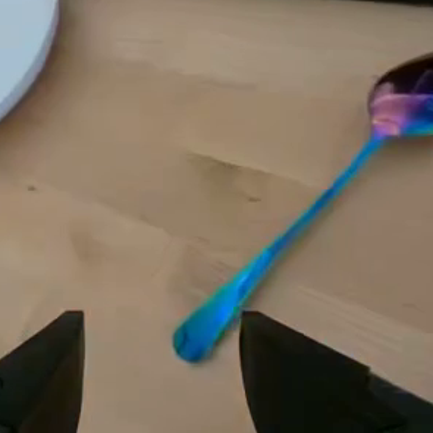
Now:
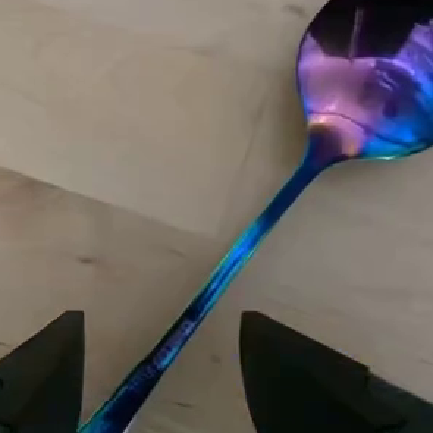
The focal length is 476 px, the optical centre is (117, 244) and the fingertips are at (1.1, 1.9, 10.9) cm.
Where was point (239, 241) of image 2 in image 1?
[333, 185]
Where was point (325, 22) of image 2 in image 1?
[386, 80]
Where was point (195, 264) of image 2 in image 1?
[308, 199]
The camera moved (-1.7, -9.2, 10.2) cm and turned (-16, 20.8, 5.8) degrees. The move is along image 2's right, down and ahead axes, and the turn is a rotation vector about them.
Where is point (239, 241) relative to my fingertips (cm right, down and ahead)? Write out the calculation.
Match in image 1: (333, 185)
Lens distortion: small
With the camera's turn undone = (333, 185) rotated by (16, -20.8, -5.8) degrees = (142, 39)
Shift in y = 39 - 241 = -202 px
Pixels from centre = 39 - 244 = -205 px
Depth = (focal length * move down - pixels from centre * move ahead) / shift = (476 * (-9.2) - (-205) * 10.2) / (-202) = (-4379.2 - (-2091)) / (-202) = -2288.2 / (-202) = 11.3 cm
Right of the camera = (x - centre x) * depth / focal length = (239 - 117) * 11.3 / 476 = 2.9 cm
Down from the camera = (y - centre y) * depth / focal length = (241 - 244) * 11.3 / 476 = -0.1 cm
Offset = (right, down, depth) - fingertips = (2.9, -0.1, 11.3) - (1.1, 1.9, 10.9) = (1.8, -2.0, 0.4) cm
Between the fingers? maybe
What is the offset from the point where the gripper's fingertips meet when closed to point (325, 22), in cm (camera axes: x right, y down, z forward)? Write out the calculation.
Match in image 1: (386, 80)
Lens distortion: small
With the camera's turn undone = (386, 80) rotated by (16, -20.8, -5.8) degrees = (187, -76)
Shift in x = 187 - 325 = -138 px
Pixels from centre = 187 - 117 = 70 px
Depth = (focal length * move right - pixels from centre * move ahead) / shift = (476 * (-1.7) - 70 * 10.2) / (-138) = (-809.2 - 714) / (-138) = -1523.2 / (-138) = 11.0 cm
Right of the camera = (x - centre x) * depth / focal length = (325 - 117) * 11.0 / 476 = 4.8 cm
Down from the camera = (y - centre y) * depth / focal length = (22 - 244) * 11.0 / 476 = -5.1 cm
Offset = (right, down, depth) - fingertips = (4.8, -5.1, 11.0) - (1.1, 1.9, 10.9) = (3.7, -7.0, 0.1) cm
Between the fingers? no
